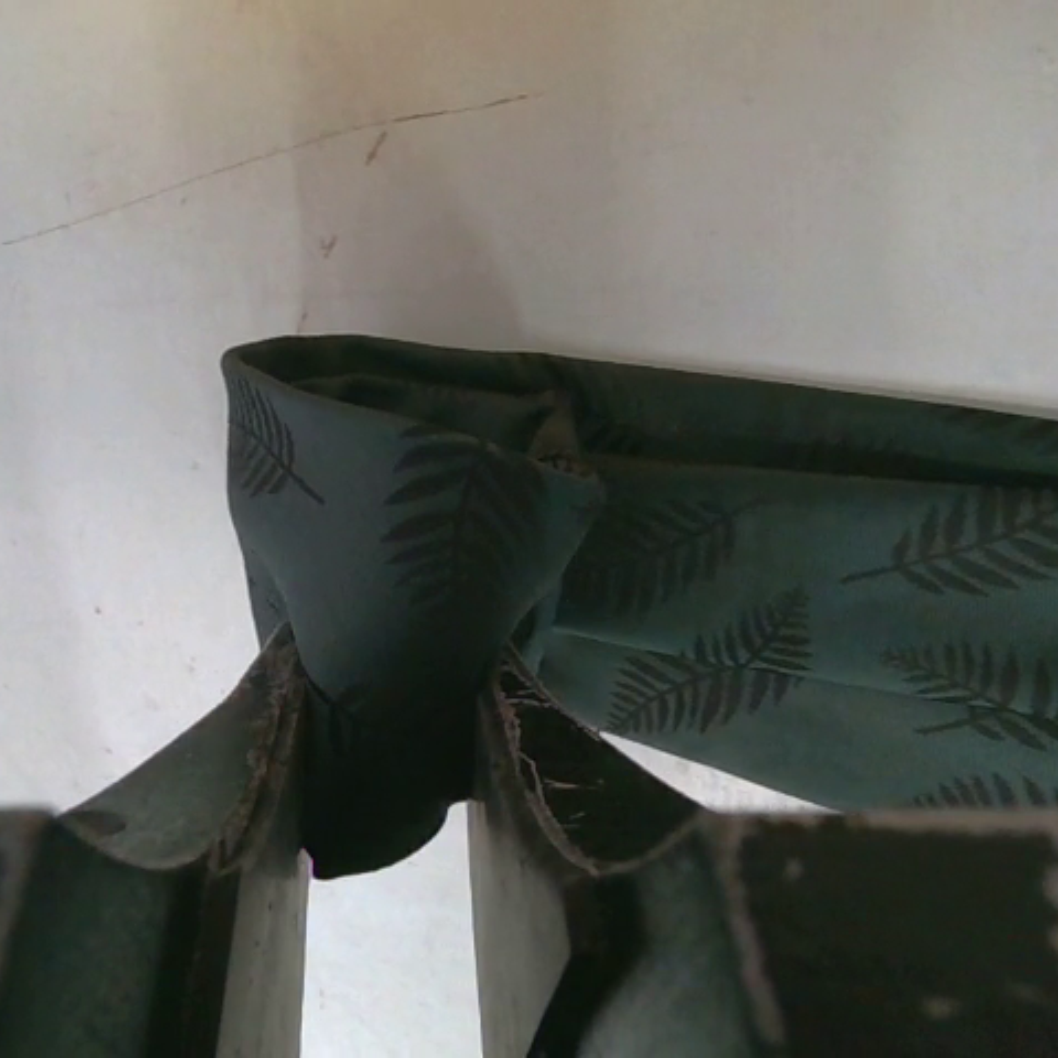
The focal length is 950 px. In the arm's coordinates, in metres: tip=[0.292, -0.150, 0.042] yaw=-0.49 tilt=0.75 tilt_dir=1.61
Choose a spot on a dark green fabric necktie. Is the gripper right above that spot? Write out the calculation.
Dark green fabric necktie: at (891, 600)
Spot straight below the gripper: (480, 581)
Gap right in the picture ≈ 0.070 m
Gap up in the picture ≈ 0.009 m
Picture right, in the arm's axes = (cos(yaw), sin(yaw)) = (cos(-0.49), sin(-0.49)) = (0.882, -0.471)
Picture up, in the arm's axes = (-sin(yaw), cos(yaw)) = (0.471, 0.882)
Move = gap right × picture right + gap up × picture up = 0.070 × (0.882, -0.471) + 0.009 × (0.471, 0.882) = (0.066, -0.025) m
Goal = tip + move = (0.292, -0.150) + (0.066, -0.025) = (0.358, -0.175) m
Distance to move = √(0.066² + (-0.025)²) = 0.071 m
Lined up (within 0.02 m)? 0.071 ≥ 0.02, so no
